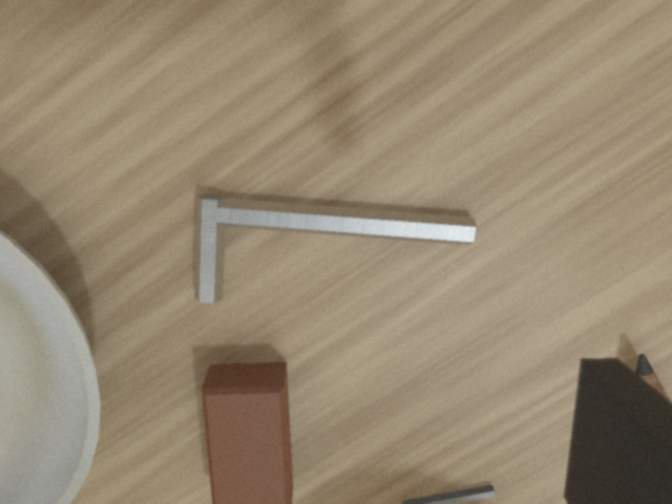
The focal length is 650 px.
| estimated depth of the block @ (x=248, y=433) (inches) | 7.4 |
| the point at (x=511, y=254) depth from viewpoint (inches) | 7.6 |
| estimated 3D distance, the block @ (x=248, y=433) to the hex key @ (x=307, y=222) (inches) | 2.5 |
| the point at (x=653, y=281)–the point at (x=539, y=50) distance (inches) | 3.1 |
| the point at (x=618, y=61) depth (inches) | 7.0 |
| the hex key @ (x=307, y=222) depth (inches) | 7.1 |
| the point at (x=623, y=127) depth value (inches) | 7.2 |
